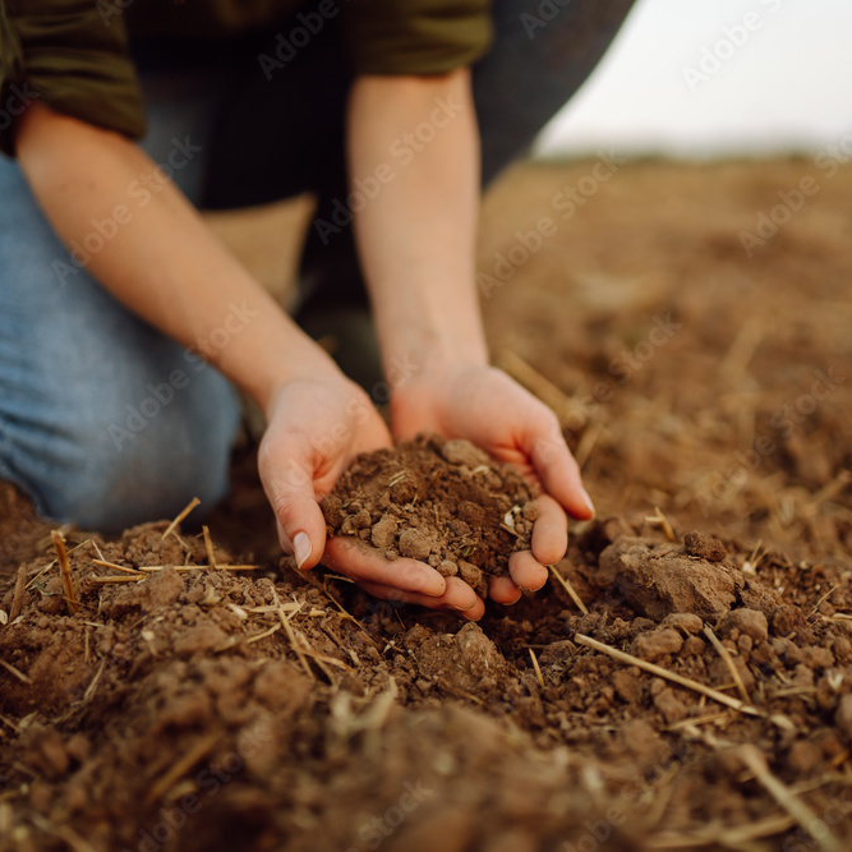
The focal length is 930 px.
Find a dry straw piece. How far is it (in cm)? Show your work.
Position in the image: (65, 571)
Edge pixels: (55, 530), (74, 615)
Size in pixels = √((74 − 55)² + (615 − 530)²) = 87 px
Actual size ≈ 4.5 cm
Distance from the camera = focal length × actual size / size in pixels = 930 × 4.5 / 87 = 48.1 cm
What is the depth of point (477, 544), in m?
0.53
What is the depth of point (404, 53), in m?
0.69
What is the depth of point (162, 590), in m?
0.48
